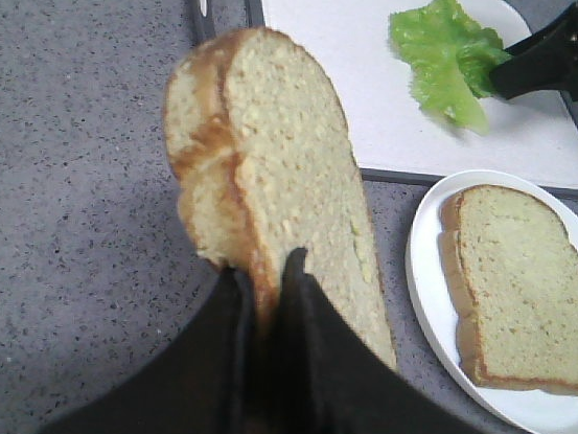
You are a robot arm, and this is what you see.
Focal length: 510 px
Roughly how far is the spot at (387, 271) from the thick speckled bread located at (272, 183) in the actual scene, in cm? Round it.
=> 22 centimeters
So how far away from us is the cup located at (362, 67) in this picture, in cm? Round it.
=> I don't see any cup in this image.
